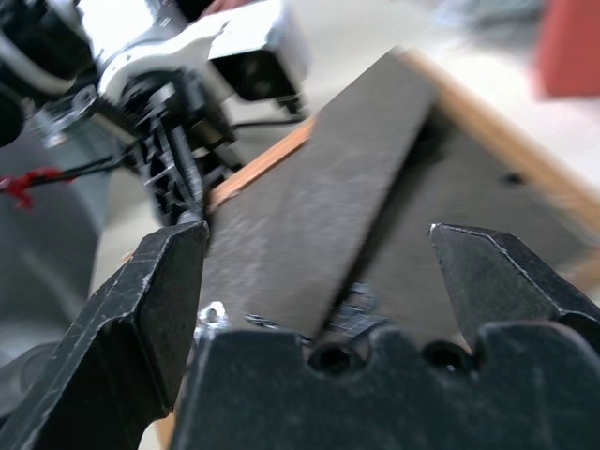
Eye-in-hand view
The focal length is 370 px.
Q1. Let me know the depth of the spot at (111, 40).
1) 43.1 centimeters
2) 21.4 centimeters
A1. 2

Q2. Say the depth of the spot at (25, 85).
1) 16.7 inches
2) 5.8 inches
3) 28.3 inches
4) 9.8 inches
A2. 4

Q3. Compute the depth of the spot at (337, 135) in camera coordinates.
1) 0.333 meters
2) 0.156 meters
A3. 2

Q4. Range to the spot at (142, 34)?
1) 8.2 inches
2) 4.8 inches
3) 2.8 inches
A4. 1

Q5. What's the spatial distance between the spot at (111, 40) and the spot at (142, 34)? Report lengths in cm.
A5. 2.2 centimeters.

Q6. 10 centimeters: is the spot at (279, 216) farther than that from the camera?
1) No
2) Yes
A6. 2

